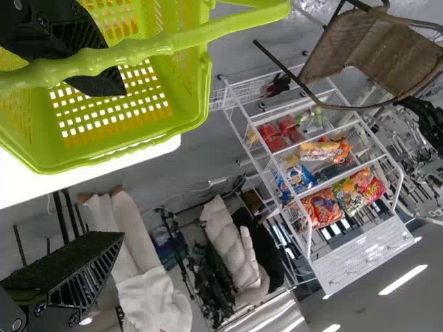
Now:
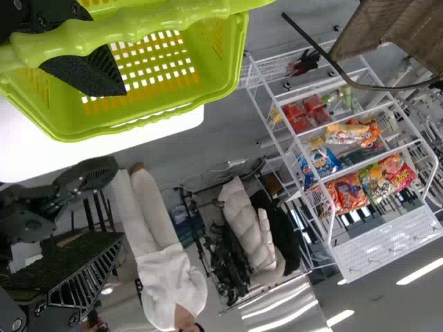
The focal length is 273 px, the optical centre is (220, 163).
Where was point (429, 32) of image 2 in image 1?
[385, 58]
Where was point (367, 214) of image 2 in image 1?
[347, 226]
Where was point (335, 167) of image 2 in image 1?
[310, 183]
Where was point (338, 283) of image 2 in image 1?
[324, 297]
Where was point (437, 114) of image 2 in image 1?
[402, 129]
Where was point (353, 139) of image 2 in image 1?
[326, 155]
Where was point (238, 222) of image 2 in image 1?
[221, 241]
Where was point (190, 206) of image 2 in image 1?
[172, 227]
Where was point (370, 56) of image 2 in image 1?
[337, 78]
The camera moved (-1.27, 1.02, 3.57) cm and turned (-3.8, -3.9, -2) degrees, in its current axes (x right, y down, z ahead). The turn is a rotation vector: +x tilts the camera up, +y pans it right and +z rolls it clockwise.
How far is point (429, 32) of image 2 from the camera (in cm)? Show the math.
Same point in image 1: (385, 58)
Lens distortion: small
With the camera's turn undone = (385, 58) rotated by (3.8, 3.9, 2) degrees = (421, 38)
Disparity in x = 421 - 429 = -8 px, too small to triangulate
Depth by eye ~ 132.1 cm
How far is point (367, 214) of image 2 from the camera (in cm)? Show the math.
Same point in image 1: (347, 226)
Lens distortion: small
With the camera's turn undone = (347, 226) rotated by (3.8, 3.9, 2) degrees = (366, 214)
Disparity in x = 366 - 367 = -1 px, too small to triangulate
Depth by eye ~ 682.2 cm
